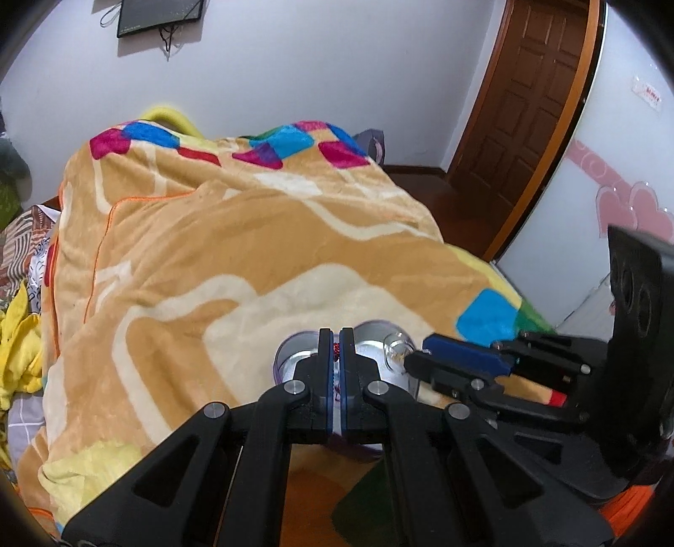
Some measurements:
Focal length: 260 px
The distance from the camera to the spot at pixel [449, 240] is 143.0 cm.
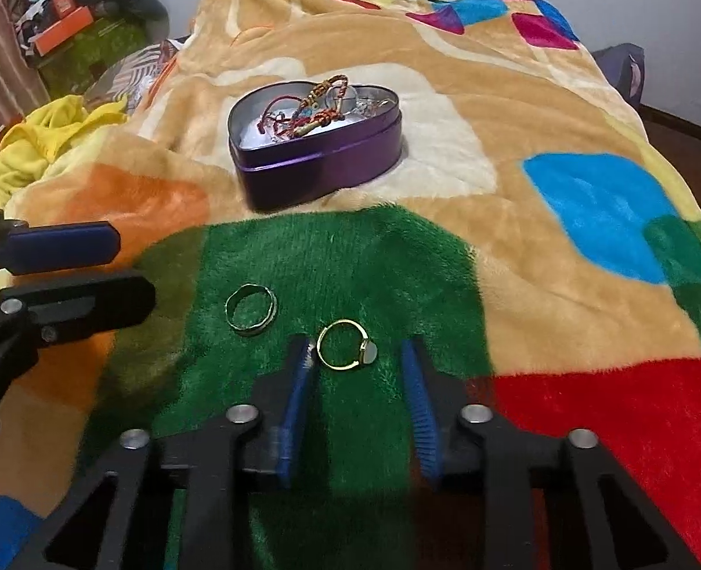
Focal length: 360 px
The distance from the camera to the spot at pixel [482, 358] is 11.3 cm.
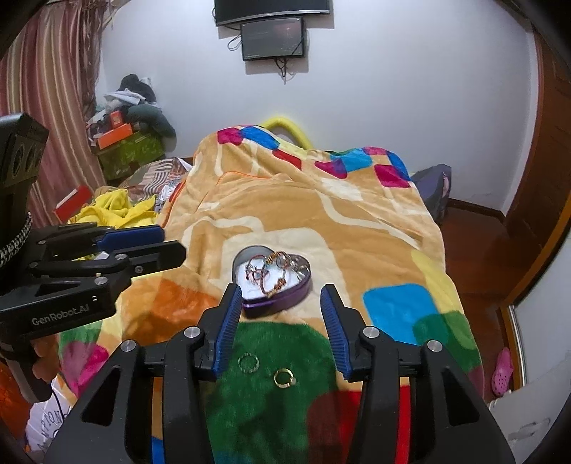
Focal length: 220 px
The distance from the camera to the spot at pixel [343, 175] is 70.1 cm.
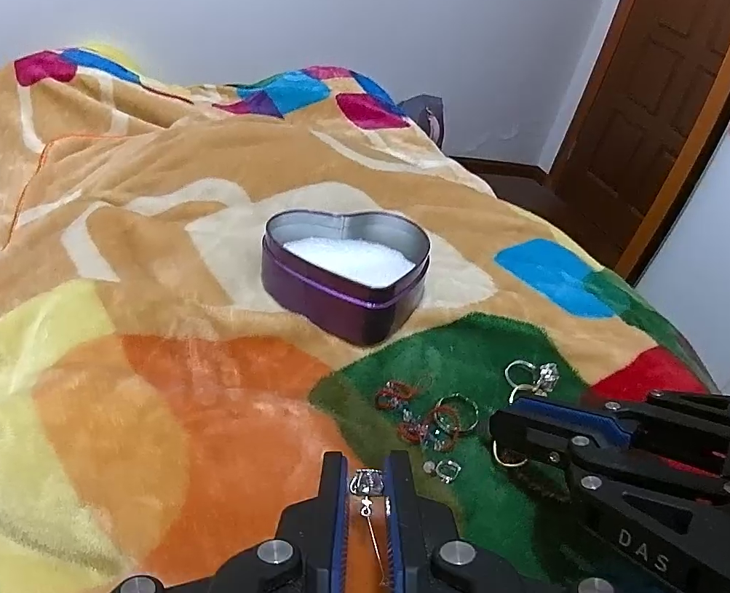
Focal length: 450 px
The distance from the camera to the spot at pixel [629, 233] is 174.7 cm.
